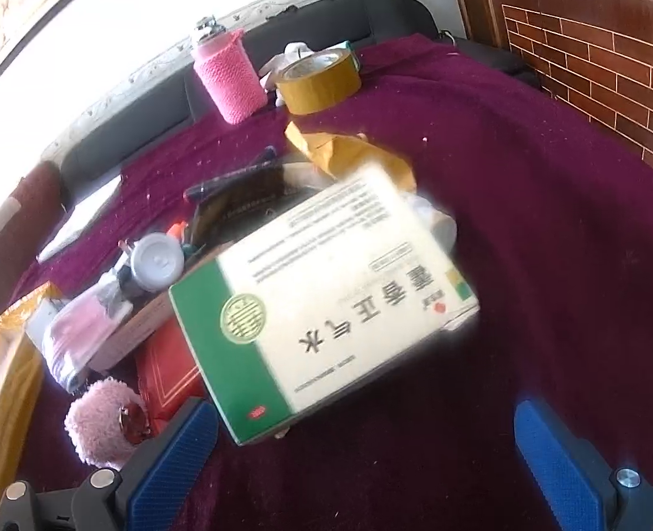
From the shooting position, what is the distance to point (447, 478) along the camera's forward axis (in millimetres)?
106

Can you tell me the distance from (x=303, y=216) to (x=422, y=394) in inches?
3.27

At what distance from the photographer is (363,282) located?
4.76 inches

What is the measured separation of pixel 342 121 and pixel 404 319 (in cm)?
30.4

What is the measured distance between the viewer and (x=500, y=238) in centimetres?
17.3

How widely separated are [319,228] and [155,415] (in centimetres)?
13.0

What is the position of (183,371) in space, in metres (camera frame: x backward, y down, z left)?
(-0.169, 0.052, 0.074)

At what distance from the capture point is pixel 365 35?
1.269m

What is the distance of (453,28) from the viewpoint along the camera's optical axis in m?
1.373

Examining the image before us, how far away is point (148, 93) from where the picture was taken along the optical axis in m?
1.361

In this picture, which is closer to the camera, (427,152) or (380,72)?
(427,152)

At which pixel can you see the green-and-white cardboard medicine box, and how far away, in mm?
[324, 305], 121 mm

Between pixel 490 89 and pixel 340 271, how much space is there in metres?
0.282

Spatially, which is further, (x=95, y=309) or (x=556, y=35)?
(x=556, y=35)

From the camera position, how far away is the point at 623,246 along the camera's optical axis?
137 millimetres

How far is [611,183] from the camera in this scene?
6.51 inches

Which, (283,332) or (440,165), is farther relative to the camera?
(440,165)

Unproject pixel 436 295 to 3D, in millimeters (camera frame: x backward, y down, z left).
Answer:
(-116, 10, -36)
